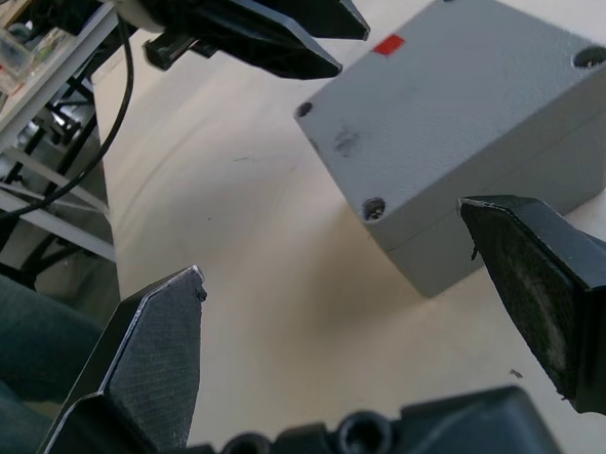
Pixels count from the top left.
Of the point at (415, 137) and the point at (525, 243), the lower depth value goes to the point at (525, 243).
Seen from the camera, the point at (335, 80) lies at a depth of 0.172 metres.
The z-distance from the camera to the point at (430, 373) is 0.148 metres.
